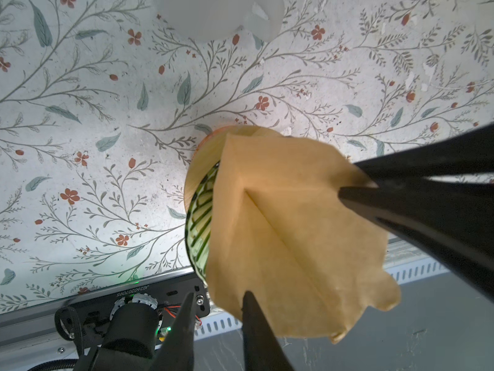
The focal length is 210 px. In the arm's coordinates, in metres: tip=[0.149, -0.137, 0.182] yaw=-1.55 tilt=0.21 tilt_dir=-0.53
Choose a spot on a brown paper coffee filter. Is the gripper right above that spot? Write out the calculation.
Brown paper coffee filter: at (295, 249)
Where the gripper would land: (215, 300)
Offset right in the image ≈ 0.051 m
Offset up in the image ≈ 0.007 m
Image right, in the arm's axes = (cos(yaw), sin(yaw)) = (cos(-1.55), sin(-1.55)) = (0.021, -1.000)
Image up, in the arm's axes = (-sin(yaw), cos(yaw)) = (1.000, 0.021)
Move = offset right × image right + offset up × image up = 0.051 × (0.021, -1.000) + 0.007 × (1.000, 0.021) = (0.008, -0.051) m
Goal = tip + move = (0.149, -0.137) + (0.008, -0.051) = (0.157, -0.188) m
Length of the move = √(0.008² + (-0.051)²) = 0.052 m
Lined up (within 0.02 m)? 0.052 ≥ 0.02, so no
